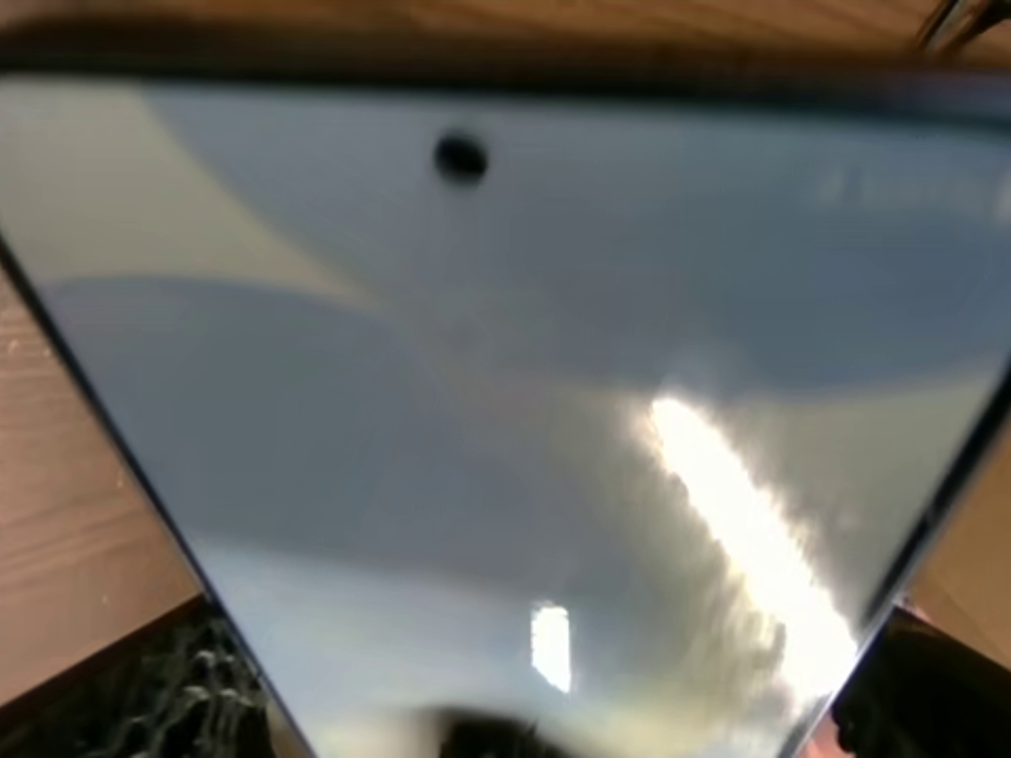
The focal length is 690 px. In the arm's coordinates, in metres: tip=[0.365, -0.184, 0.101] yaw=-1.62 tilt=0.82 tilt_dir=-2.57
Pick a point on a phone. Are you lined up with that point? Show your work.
Phone: at (557, 337)
Going straight down, the gripper lands at: (541, 622)
Gap right in the image ≈ 0.013 m
Gap up in the image ≈ 0.041 m
Image right, in the arm's axes = (cos(yaw), sin(yaw)) = (cos(-1.62), sin(-1.62)) = (-0.049, -0.999)
Image up, in the arm's axes = (-sin(yaw), cos(yaw)) = (0.999, -0.049)
Move = gap right · image right + gap up · image up = 0.013 · (-0.049, -0.999) + 0.041 · (0.999, -0.049) = (0.040, -0.015) m
New position = tip + move = (0.365, -0.184) + (0.040, -0.015) = (0.405, -0.199) m
Length of the move = √(0.040² + (-0.015)²) = 0.043 m
Lined up (within 0.02 m)? 0.043 ≥ 0.02, so no
